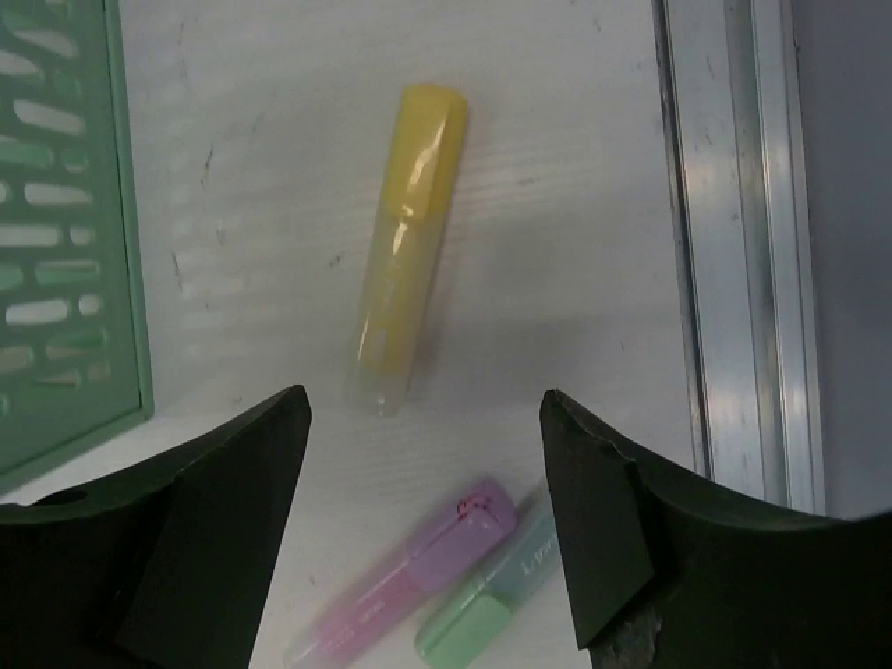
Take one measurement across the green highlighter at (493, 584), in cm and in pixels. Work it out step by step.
Actual span ≈ 2.1 cm
Opposite edges: (477, 569), (518, 607)
Apparent span = √((518 - 477)² + (607 - 569)²) = 56 px
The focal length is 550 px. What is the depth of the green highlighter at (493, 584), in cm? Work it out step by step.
Depth = focal length · actual span / apparent span = 550 · 2.1 / 56 = 20.6 cm
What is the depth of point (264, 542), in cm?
11.8
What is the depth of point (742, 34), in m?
0.195
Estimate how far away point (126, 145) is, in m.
0.201
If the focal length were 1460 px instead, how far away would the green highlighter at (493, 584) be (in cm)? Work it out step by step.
Depth = focal length · actual span / apparent span = 1460 · 2.1 / 56 = 54.8 cm
